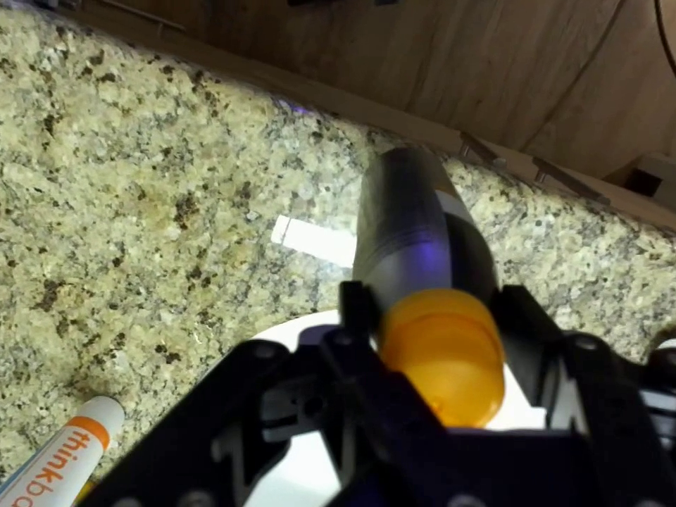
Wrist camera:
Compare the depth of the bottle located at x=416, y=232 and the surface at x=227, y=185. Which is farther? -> surface at x=227, y=185
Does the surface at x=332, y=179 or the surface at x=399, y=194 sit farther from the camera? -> surface at x=332, y=179
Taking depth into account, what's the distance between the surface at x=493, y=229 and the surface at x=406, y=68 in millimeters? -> 909
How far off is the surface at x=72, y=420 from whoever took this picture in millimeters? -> 396
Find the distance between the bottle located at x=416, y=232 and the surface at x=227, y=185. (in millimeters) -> 208
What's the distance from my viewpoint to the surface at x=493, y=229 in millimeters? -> 340
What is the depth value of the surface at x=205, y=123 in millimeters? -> 340
